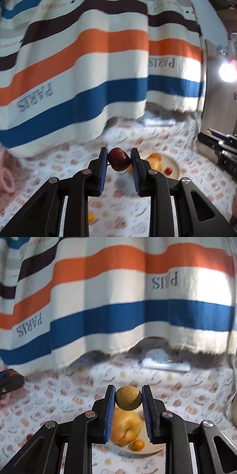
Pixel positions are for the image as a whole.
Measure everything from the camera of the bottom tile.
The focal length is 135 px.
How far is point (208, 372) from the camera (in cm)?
35.0
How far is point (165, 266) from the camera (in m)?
0.29
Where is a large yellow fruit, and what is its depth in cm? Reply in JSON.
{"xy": [126, 428], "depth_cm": 25.0}
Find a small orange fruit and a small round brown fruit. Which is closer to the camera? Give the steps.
Small orange fruit: at (138, 444), depth ≈ 25.0 cm
Small round brown fruit: at (128, 398), depth ≈ 11.1 cm
Depths: 11.1 < 25.0
Closer to the camera: small round brown fruit
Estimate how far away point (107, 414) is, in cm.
7.9
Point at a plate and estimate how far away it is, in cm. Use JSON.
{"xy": [157, 448], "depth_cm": 25.5}
